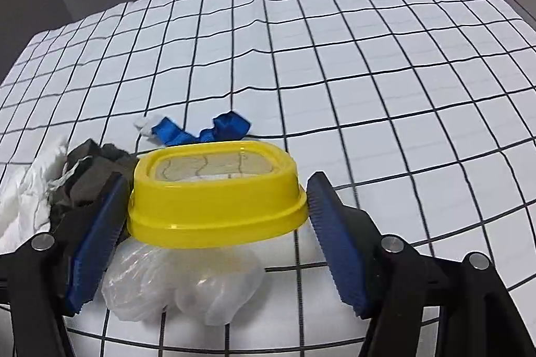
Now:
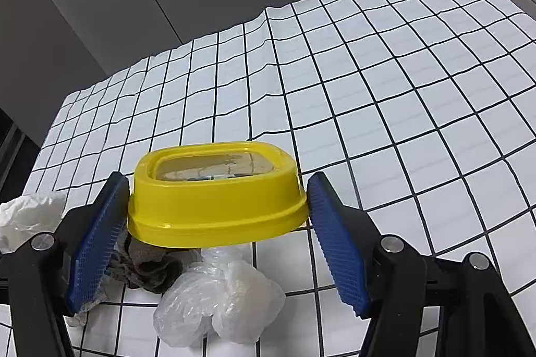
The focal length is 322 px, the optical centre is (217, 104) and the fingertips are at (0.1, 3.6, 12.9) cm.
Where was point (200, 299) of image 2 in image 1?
[164, 268]
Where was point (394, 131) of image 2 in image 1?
[389, 104]
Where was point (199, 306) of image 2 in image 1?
[162, 275]
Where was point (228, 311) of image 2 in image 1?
[198, 287]
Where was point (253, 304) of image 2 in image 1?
[229, 280]
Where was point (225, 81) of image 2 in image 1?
[208, 32]
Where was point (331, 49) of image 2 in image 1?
[326, 15]
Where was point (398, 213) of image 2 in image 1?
[393, 191]
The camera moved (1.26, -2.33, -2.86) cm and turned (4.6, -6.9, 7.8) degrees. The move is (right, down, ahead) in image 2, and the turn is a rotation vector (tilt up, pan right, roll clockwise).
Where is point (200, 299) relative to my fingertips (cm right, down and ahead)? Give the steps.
Match in image 1: (164, 268)
Lens distortion: large, but it mostly cancels out here
With the camera's turn undone = (164, 268) rotated by (-4.6, 6.9, -7.8) degrees = (227, 304)
Parallax in x = 227 − 200 = 27 px
Pixels from centre = 227 − 217 = 10 px
Depth = (focal length × move right − pixels from centre × move ahead) ÷ parallax = (322 × 1.26 − 10 × (-2.86)) ÷ 27 = (405.72 − (-28.6)) ÷ 27 = 434.32 ÷ 27 = 16.1 cm
Right of the camera ≈ -1.0 cm
Down from the camera ≈ 11.3 cm
Offset = (right, down, depth) − fingertips = (-1.0, 11.3, 16.1) − (0.1, 3.6, 12.9) = (-1.1, 7.7, 3.2) cm
Would the fingertips close on that exact spot? no
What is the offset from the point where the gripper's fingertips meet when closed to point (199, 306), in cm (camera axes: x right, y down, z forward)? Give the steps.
Match in image 1: (162, 275)
Lens distortion: large, but it mostly cancels out here
With the camera's turn undone = (162, 275) rotated by (-4.6, 6.9, -7.8) degrees = (226, 311)
Parallax in x = 226 − 199 = 27 px
Pixels from centre = 226 − 217 = 9 px
Depth = (focal length × move right − pixels from centre × move ahead) ÷ parallax = (322 × 1.26 − 9 × (-2.86)) ÷ 27 = (405.72 − (-25.74)) ÷ 27 = 431.46 ÷ 27 = 16.0 cm
Right of the camera ≈ -1.1 cm
Down from the camera ≈ 11.8 cm
Offset = (right, down, depth) − fingertips = (-1.1, 11.8, 16.0) − (0.1, 3.6, 12.9) = (-1.2, 8.2, 3.1) cm
Would the fingertips close on that exact spot? no
